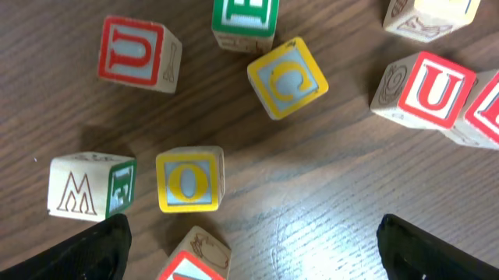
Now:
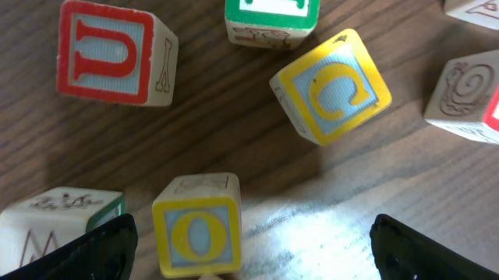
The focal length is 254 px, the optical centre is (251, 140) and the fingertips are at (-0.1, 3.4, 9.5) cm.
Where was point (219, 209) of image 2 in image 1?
[203, 163]
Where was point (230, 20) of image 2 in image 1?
[215, 30]
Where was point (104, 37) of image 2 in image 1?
[130, 40]
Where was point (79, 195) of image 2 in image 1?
[104, 156]
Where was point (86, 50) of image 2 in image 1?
[118, 48]
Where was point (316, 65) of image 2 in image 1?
[274, 61]
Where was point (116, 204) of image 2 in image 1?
[130, 164]
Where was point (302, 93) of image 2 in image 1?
[264, 81]
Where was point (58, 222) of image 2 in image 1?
[89, 168]
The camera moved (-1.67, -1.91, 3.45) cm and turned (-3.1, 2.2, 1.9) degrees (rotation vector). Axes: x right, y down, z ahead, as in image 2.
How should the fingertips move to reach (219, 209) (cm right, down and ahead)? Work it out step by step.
Match in image 1: (203, 163)
Lens distortion: small
With the camera's turn undone = (203, 163) rotated by (3.1, -2.2, -1.9) degrees = (194, 151)
Disparity in y = 151 - 209 = -58 px
Pixels from centre = 151 - 140 = 11 px
Depth = (focal length * move down - pixels from centre * move ahead) / disparity = (254 * (-1.91) - 11 * 3.45) / (-58) = (-485.14 - 37.95) / (-58) = -523.09 / (-58) = 9.0 cm
Right of the camera = (x - centre x) * depth / focal length = (219 - 251) * 9.0 / 254 = -1.1 cm
Down from the camera = (y - centre y) * depth / focal length = (209 - 140) * 9.0 / 254 = 2.4 cm
From the fingertips = (right, down, depth) - fingertips = (-1.1, 2.4, 9.0) - (-0.1, 3.4, 9.5) = (-1.0, -1.0, -0.5) cm
Would the fingertips close on that exact spot? maybe
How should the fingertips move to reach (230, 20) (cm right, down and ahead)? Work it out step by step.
Match in image 1: (215, 30)
Lens distortion: small
With the camera's turn undone = (215, 30) rotated by (3.1, -2.2, -1.9) degrees = (200, 14)
Disparity in x = 200 - 230 = -30 px
Pixels from centre = 200 - 251 = -51 px
Depth = (focal length * move right - pixels from centre * move ahead) / disparity = (254 * (-1.67) - (-51) * 3.45) / (-30) = (-424.18 - (-175.95)) / (-30) = -248.23 / (-30) = 8.3 cm
Right of the camera = (x - centre x) * depth / focal length = (230 - 251) * 8.3 / 254 = -0.7 cm
Down from the camera = (y - centre y) * depth / focal length = (20 - 140) * 8.3 / 254 = -3.9 cm
From the fingertips = (right, down, depth) - fingertips = (-0.7, -3.9, 8.3) - (-0.1, 3.4, 9.5) = (-0.6, -7.3, -1.2) cm
Would the fingertips close on that exact spot? no
